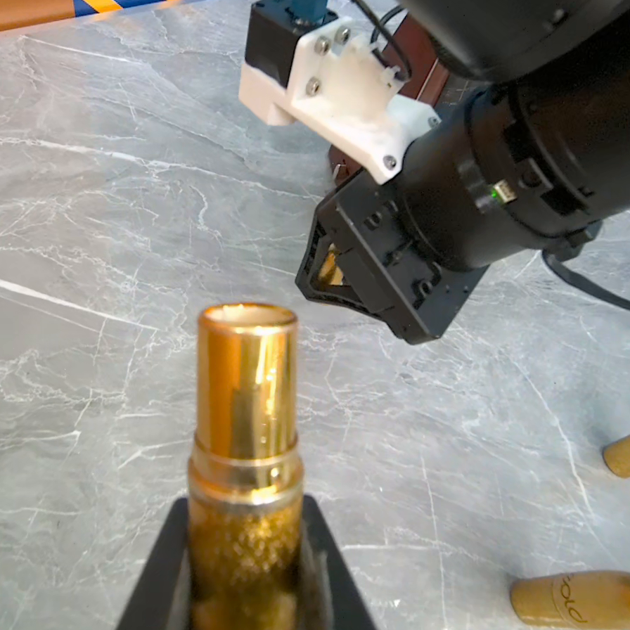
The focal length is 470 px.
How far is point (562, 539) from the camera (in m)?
0.25
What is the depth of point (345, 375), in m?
0.29
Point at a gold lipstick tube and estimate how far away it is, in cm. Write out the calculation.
Location: (244, 473)
Edges: (189, 493), (301, 493)
Size in pixels = 301 - 189 = 112 px
Physical size: about 1.8 cm
Depth = focal length * physical size / size in pixels = 470 * 1.8 / 112 = 7.6 cm
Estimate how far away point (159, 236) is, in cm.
33.1
